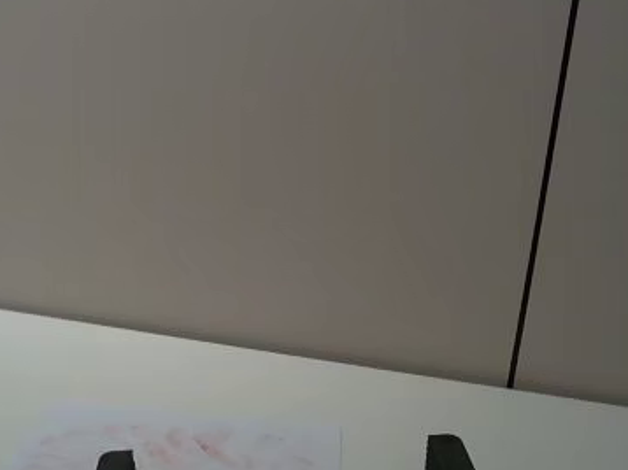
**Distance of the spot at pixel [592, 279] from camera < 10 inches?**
no

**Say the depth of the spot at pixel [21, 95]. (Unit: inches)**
approx. 21.6 inches

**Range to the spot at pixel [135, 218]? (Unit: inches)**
approx. 22.1 inches

